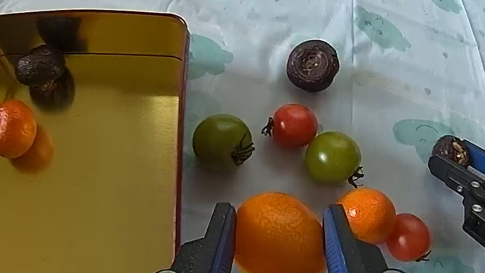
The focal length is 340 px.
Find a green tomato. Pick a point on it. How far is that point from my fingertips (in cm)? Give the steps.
Where the fingertips would meet: pixel (279, 216), depth ≈ 13.1 cm
Green tomato: pixel (222, 138), depth ≈ 20.0 cm
Forward = object depth − fingertip depth = 20.0 − 13.1 = 6.9 cm
Right of the fingertips ≈ -3.4 cm
Down from the fingertips ≈ -2.8 cm
Distance = √(forward² + right² + down²) = √(6.9² + (-3.4)² + (-2.8)²) = 8.2 cm
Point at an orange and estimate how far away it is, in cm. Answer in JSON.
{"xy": [277, 231], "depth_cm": 11.2}
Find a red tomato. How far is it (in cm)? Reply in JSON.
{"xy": [408, 242], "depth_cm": 20.2}
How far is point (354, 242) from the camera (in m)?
0.093
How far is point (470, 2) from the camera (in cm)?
41.5
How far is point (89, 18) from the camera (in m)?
0.201
